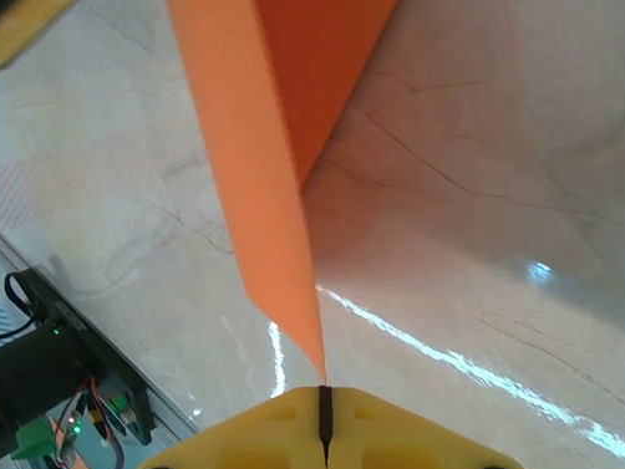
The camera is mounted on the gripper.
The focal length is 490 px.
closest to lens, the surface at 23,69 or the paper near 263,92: The paper near 263,92.
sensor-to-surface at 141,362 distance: 32.6cm.
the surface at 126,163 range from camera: 21.9cm.
